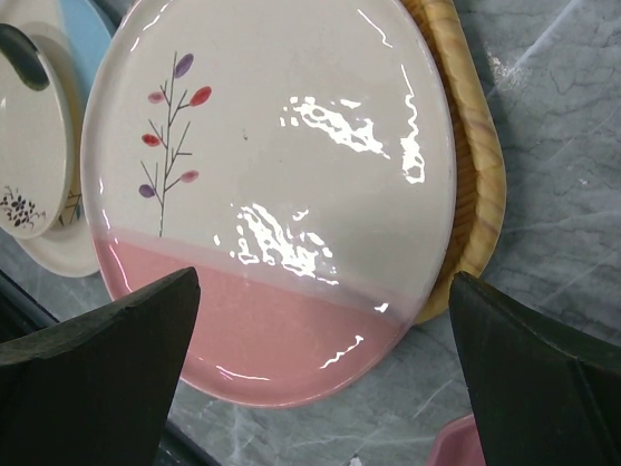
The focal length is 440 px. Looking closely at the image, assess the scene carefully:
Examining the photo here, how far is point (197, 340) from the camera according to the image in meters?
0.23

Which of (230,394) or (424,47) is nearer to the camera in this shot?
(424,47)

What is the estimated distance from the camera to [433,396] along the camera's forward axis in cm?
20.5

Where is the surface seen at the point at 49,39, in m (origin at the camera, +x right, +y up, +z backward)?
(-0.179, 0.133, -0.307)

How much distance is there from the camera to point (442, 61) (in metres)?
0.15

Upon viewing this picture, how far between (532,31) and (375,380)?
0.561 feet

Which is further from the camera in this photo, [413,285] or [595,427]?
[413,285]

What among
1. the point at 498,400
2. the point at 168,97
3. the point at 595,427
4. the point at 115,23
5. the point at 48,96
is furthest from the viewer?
the point at 48,96

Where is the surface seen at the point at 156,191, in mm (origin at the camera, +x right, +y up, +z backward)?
(-80, 22, -234)

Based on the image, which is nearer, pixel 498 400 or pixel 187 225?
pixel 498 400

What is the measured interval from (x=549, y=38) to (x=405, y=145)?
0.07m

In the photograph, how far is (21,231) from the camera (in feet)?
1.14

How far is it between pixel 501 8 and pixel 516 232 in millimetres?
87

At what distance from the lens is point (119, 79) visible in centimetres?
23.9

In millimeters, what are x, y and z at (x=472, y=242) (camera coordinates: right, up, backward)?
(59, -3, -158)

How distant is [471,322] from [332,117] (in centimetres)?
9.7

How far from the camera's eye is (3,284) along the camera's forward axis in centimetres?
44.3

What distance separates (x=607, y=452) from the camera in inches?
2.37

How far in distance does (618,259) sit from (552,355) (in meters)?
0.10

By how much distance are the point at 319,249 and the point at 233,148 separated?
64 mm

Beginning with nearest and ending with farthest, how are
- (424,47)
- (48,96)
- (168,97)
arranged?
(424,47)
(168,97)
(48,96)

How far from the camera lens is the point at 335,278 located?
0.596 ft

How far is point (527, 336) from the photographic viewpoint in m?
0.09
